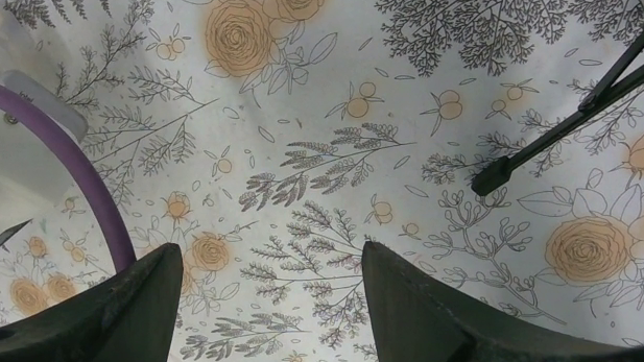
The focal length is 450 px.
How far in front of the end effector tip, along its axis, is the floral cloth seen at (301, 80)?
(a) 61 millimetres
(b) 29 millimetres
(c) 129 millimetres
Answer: (c)
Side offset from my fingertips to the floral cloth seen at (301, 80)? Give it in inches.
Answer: 0.6 inches to the right
